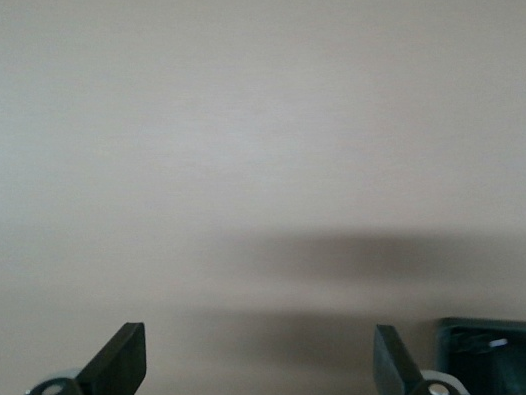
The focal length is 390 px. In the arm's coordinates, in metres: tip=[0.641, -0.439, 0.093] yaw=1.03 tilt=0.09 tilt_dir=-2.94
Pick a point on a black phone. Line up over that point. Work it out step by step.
Black phone: pixel (497, 357)
Where the gripper would land: (279, 271)
Gap right in the picture ≈ 0.134 m
Gap up in the picture ≈ -0.046 m
Picture right, in the arm's axes = (cos(yaw), sin(yaw)) = (cos(1.03), sin(1.03)) = (0.515, 0.857)
Picture up, in the arm's axes = (-sin(yaw), cos(yaw)) = (-0.857, 0.515)
Move = gap right × picture right + gap up × picture up = 0.134 × (0.515, 0.857) + (-0.046) × (-0.857, 0.515) = (0.108, 0.091) m
Target = tip + move = (0.641, -0.439) + (0.108, 0.091) = (0.749, -0.348) m
Distance to move = √(0.108² + 0.091²) = 0.141 m
Lined up to begin with (within 0.02 m)? 0.141 ≥ 0.02, so no
